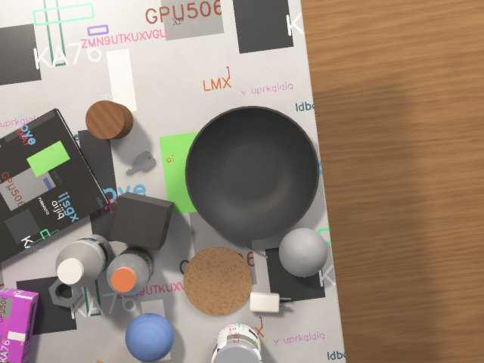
I'm checking: the nut @ column 60, row 299 further than 300 cm from the camera? Write 1 for yes and 0 for no.
Answer:
0
Camera distance of the bottle @ column 131, row 271? Roughly is fine.
Answer:
105 cm or so.
Where along the depth axis is the box @ column 141, row 220, counting from the camera? Roughly is fine.
Answer:
Looks like 108 cm.
Looking at this photo, would you say point column 481, row 304 is nearer to the camera than point column 54, row 37? Write 1 for yes and 0 for no.
Answer:
0
Q: distance between point column 481, row 304 and the box @ column 141, row 220? Roughly is fine.
Answer:
About 102 cm, straight-line.
